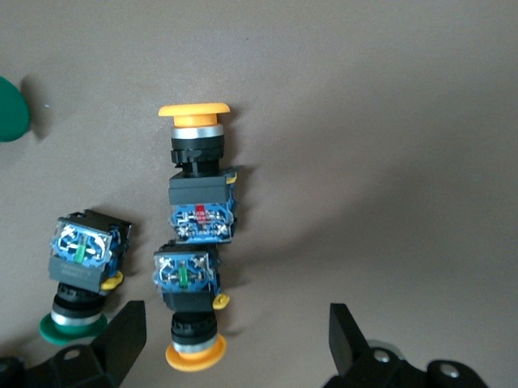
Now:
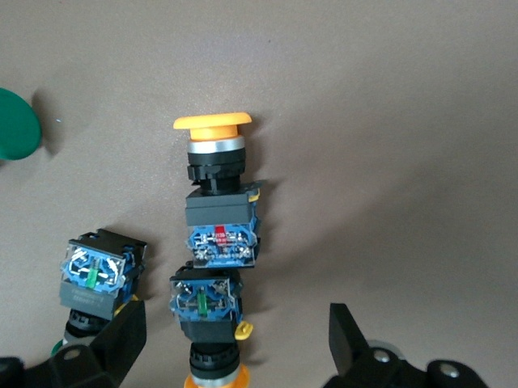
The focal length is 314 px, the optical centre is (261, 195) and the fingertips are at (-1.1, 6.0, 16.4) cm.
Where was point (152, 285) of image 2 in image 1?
[136, 263]
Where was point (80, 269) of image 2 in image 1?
[68, 245]
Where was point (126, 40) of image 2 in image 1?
[114, 32]
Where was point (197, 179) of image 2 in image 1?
[180, 162]
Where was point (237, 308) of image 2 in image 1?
[215, 281]
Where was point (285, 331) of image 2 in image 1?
[259, 303]
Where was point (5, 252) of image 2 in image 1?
out of view
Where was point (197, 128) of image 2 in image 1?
[180, 115]
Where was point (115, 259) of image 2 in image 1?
[102, 235]
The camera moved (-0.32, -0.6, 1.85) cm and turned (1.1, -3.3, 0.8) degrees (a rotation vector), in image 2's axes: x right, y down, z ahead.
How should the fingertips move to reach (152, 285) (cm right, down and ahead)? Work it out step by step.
In image 1: (136, 263)
Lens distortion: small
With the camera's turn undone = (136, 263) rotated by (-1.1, 3.3, -0.8) degrees = (157, 269)
Disparity in y = 269 - 285 = -16 px
Pixels from centre = 269 - 195 = 74 px
Depth = (focal length × move down - pixels from centre × move ahead) / disparity = (314 × (-0.6) - 74 × 1.85) / (-16) = (-188.4 - 136.9) / (-16) = -325.3 / (-16) = 20.3 cm
Right of the camera = (x - centre x) × depth / focal length = (152 - 261) × 20.3 / 314 = -7.0 cm
Down from the camera = (y - centre y) × depth / focal length = (285 - 195) × 20.3 / 314 = 5.8 cm
Offset = (right, down, depth) - fingertips = (-7.0, 5.8, 20.3) - (-1.1, 6.0, 16.4) = (-5.9, -0.2, 3.9) cm
Would closing now pinch that exact spot? no
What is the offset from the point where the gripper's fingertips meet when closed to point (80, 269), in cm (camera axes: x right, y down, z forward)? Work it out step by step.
In image 1: (68, 245)
Lens distortion: small
With the camera's turn undone = (68, 245) rotated by (-1.1, 3.3, -0.8) degrees = (92, 252)
Disparity in y = 252 - 269 = -17 px
Pixels from centre = 252 - 195 = 57 px
Depth = (focal length × move down - pixels from centre × move ahead) / disparity = (314 × (-0.6) - 57 × 1.85) / (-17) = (-188.4 - 105.45) / (-17) = -293.85 / (-17) = 17.3 cm
Right of the camera = (x - centre x) × depth / focal length = (80 - 261) × 17.3 / 314 = -10.0 cm
Down from the camera = (y - centre y) × depth / focal length = (269 - 195) × 17.3 / 314 = 4.1 cm
Offset = (right, down, depth) - fingertips = (-10.0, 4.1, 17.3) - (-1.1, 6.0, 16.4) = (-8.9, -1.9, 0.9) cm
Would closing now pinch that exact spot? no
